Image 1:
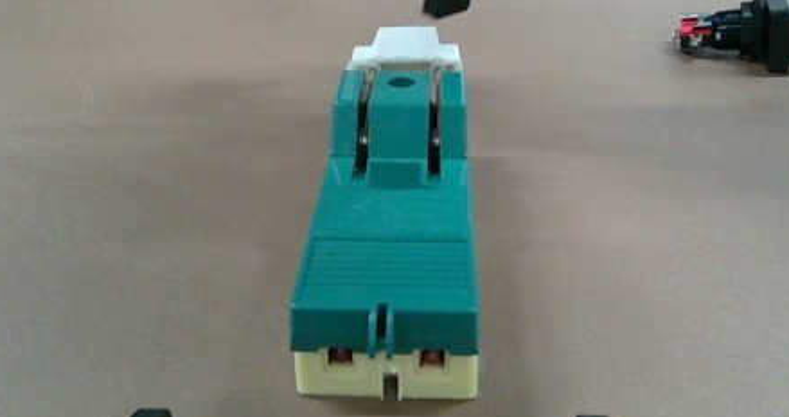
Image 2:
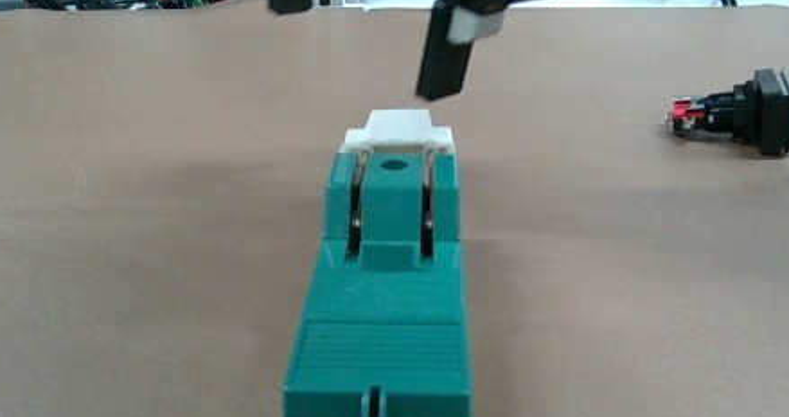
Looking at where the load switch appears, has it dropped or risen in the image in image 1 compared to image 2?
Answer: Risen.
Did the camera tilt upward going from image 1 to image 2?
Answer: Yes.
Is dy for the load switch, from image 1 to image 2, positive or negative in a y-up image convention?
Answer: Negative.
